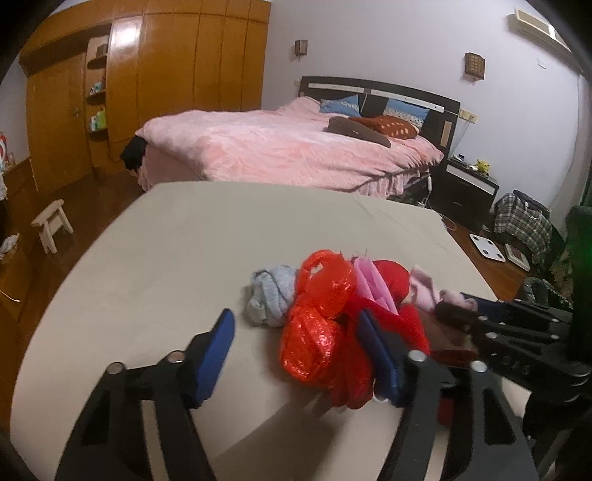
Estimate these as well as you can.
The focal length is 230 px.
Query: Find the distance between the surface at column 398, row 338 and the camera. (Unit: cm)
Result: 8.3 centimeters
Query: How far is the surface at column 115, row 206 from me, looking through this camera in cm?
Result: 135.7 centimeters
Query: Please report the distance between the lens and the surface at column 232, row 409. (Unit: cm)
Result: 11.8 centimeters
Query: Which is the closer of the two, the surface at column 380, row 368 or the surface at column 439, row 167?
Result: the surface at column 380, row 368
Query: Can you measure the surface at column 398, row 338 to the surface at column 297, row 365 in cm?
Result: 6.0 centimeters
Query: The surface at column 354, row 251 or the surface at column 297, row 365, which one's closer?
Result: the surface at column 297, row 365
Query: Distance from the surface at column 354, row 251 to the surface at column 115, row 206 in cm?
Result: 189.2 centimeters
